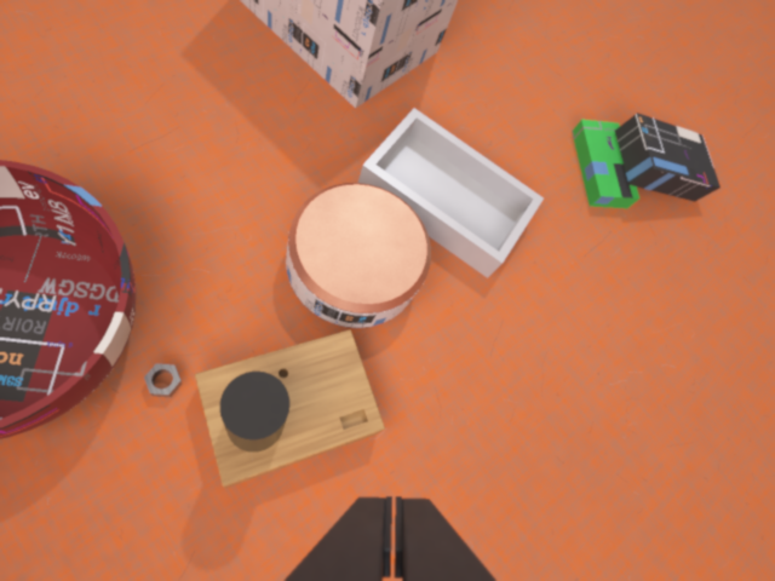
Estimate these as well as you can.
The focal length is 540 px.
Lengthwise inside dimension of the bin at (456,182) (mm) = 97
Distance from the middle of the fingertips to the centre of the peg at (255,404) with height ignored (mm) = 57
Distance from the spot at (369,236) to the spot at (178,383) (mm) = 132
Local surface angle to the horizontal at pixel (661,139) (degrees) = 13
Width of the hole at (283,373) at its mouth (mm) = 5
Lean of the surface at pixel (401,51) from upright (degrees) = 0
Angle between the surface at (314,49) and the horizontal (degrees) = 90
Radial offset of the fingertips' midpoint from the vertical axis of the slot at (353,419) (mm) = 45
